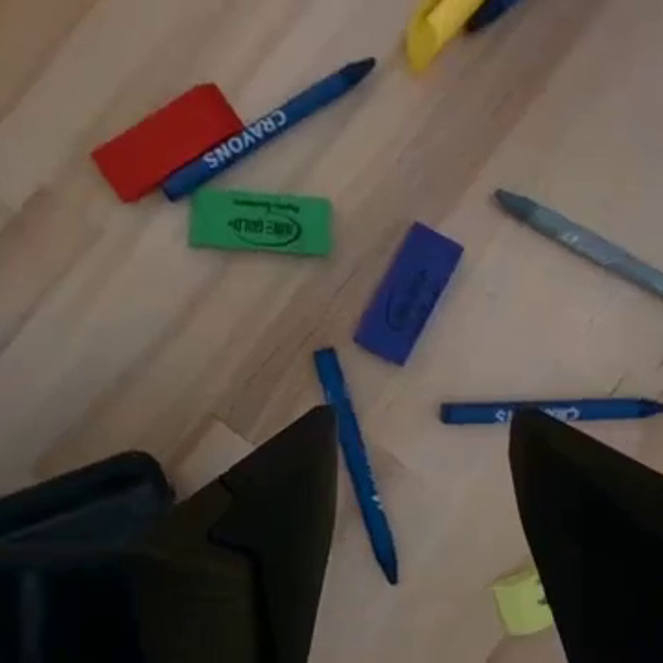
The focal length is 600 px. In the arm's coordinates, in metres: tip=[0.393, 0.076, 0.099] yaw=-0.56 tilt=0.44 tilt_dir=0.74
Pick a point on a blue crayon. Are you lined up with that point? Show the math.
Blue crayon: at (360, 466)
Where the gripper would land: (371, 411)
Gap right in the picture ~ -0.004 m
Gap up in the picture ~ -0.019 m
Picture right, in the arm's axes = (cos(yaw), sin(yaw)) = (cos(-0.56), sin(-0.56)) = (0.847, -0.531)
Picture up, in the arm's axes = (-sin(yaw), cos(yaw)) = (0.531, 0.847)
Move = gap right * picture right + gap up * picture up = -0.004 * (0.847, -0.531) + (-0.019) * (0.531, 0.847) = (-0.013, -0.014) m
Target = tip + move = (0.393, 0.076) + (-0.013, -0.014) = (0.380, 0.062) m
Length of the move = sqrt((-0.013)**2 + (-0.014)**2) = 0.019 m
Lined up (within 0.02 m)? 0.019 < 0.02, so yes
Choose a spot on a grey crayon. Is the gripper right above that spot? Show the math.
Grey crayon: at (595, 249)
Where the gripper would land: (371, 411)
Gap right in the picture ~ 0.084 m
Gap up in the picture ~ 0.060 m
Picture right, in the arm's axes = (cos(yaw), sin(yaw)) = (cos(-0.56), sin(-0.56)) = (0.847, -0.531)
Picture up, in the arm's axes = (-sin(yaw), cos(yaw)) = (0.531, 0.847)
Move = gap right * picture right + gap up * picture up = 0.084 * (0.847, -0.531) + 0.060 * (0.531, 0.847) = (0.103, 0.006) m
Target = tip + move = (0.393, 0.076) + (0.103, 0.006) = (0.496, 0.082) m
Length of the move = sqrt(0.103**2 + 0.006**2) = 0.103 m
Lined up (within 0.02 m)? 0.103 >= 0.02, so no
